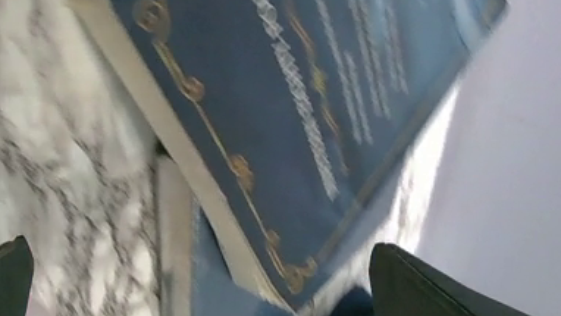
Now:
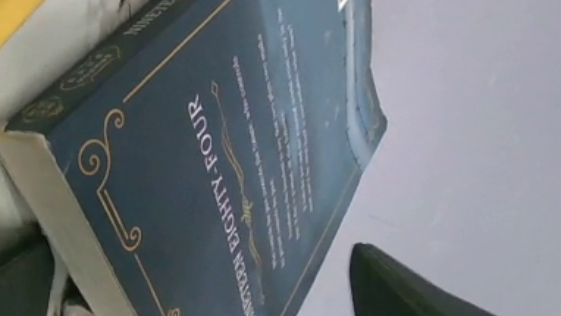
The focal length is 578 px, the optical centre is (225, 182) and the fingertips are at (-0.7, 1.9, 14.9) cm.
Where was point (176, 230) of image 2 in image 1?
[237, 86]
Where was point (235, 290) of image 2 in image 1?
[308, 153]
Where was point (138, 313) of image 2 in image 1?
[202, 155]
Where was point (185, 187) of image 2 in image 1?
[245, 48]
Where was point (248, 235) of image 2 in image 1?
[322, 104]
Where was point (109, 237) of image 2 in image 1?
[168, 84]
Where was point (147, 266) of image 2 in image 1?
[209, 115]
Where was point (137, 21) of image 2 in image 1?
out of view
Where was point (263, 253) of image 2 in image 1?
[342, 125]
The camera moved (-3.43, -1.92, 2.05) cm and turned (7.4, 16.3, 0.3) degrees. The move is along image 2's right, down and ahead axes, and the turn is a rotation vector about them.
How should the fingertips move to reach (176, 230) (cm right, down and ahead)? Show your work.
Match in image 1: (237, 86)
Lens distortion: small
Without the rotation = (237, 86) rotated by (-7.4, -16.3, -0.3) degrees = (69, 160)
Shift in x = 69 - 176 = -107 px
Pixels from centre = 69 - 225 = -156 px
Depth = (focal length × move right - pixels from centre × move ahead) / shift = (578 × (-3.43) - (-156) × 2.05) / (-107) = (-1982.54 - (-319.8)) / (-107) = -1662.74 / (-107) = 15.5 cm
Right of the camera = (x - centre x) × depth / focal length = (176 - 225) × 15.5 / 578 = -1.3 cm
Down from the camera = (y - centre y) × depth / focal length = (230 - 182) × 15.5 / 578 = 1.3 cm
Offset = (right, down, depth) - fingertips = (-1.3, 1.3, 15.5) - (-0.7, 1.9, 14.9) = (-0.6, -0.6, 0.6) cm
Between the fingers? maybe
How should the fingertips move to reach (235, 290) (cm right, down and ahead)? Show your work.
Match in image 1: (308, 153)
Lens distortion: small
Without the rotation = (308, 153) rotated by (-7.4, -16.3, -0.3) degrees = (142, 228)
Shift in x = 142 - 235 = -93 px
Pixels from centre = 142 - 225 = -83 px
Depth = (focal length × move right - pixels from centre × move ahead) / shift = (578 × (-3.43) - (-83) × 2.05) / (-93) = (-1982.54 - (-170.15)) / (-93) = -1812.39 / (-93) = 19.5 cm
Right of the camera = (x - centre x) × depth / focal length = (235 - 225) × 19.5 / 578 = 0.3 cm
Down from the camera = (y - centre y) × depth / focal length = (290 - 182) × 19.5 / 578 = 3.6 cm
Offset = (right, down, depth) - fingertips = (0.3, 3.6, 19.5) - (-0.7, 1.9, 14.9) = (1.0, 1.7, 4.6) cm
Between the fingers? no
